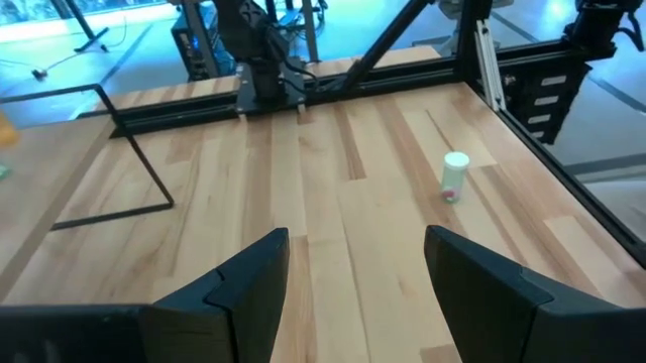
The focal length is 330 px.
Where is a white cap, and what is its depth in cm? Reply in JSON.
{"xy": [456, 159], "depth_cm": 36.6}
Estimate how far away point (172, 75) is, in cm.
271.6
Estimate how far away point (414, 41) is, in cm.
253.5
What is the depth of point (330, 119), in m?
0.57
